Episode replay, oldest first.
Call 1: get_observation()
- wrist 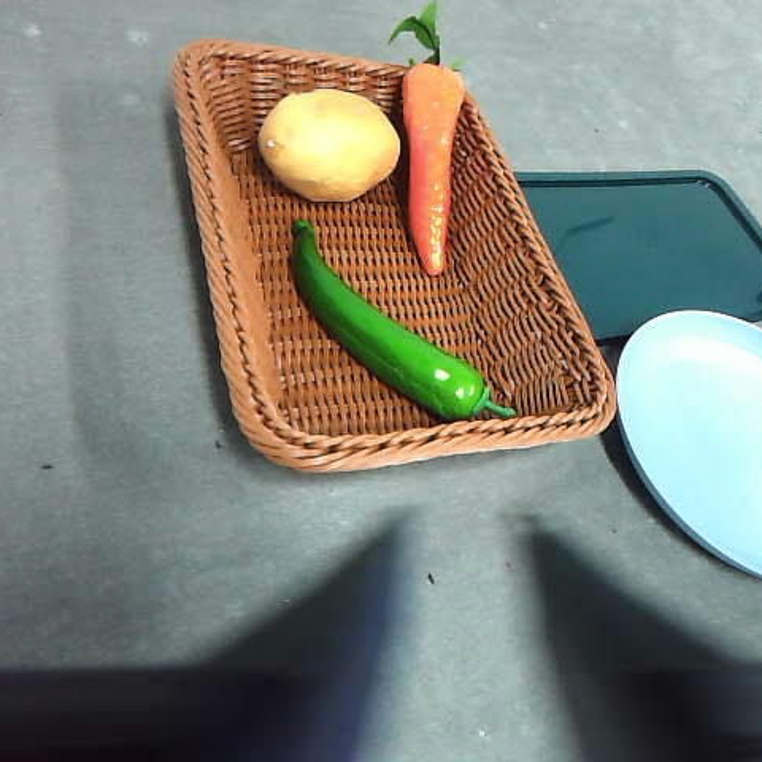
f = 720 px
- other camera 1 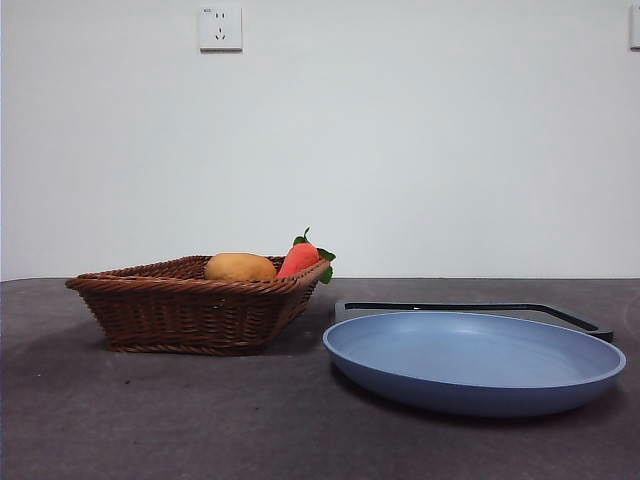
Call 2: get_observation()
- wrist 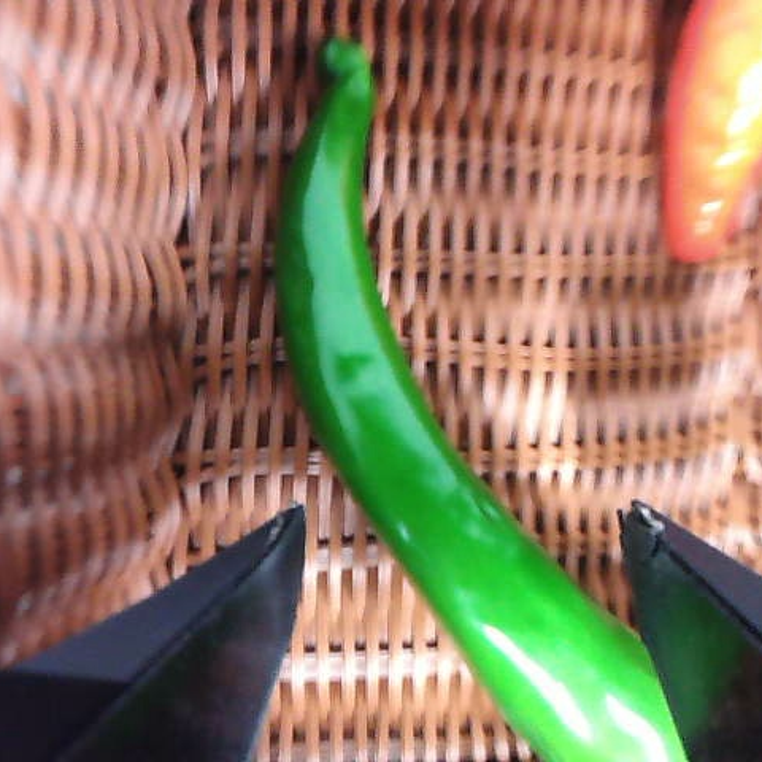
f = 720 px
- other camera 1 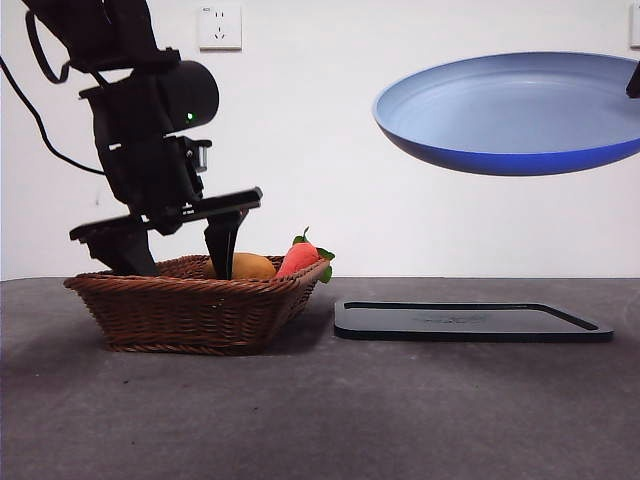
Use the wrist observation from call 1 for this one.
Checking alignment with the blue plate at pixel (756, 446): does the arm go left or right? Right
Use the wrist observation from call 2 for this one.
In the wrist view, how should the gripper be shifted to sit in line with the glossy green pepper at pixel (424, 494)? Left 0.3 inches, up 0.2 inches
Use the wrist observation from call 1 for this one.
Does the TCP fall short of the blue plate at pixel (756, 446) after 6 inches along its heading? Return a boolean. True
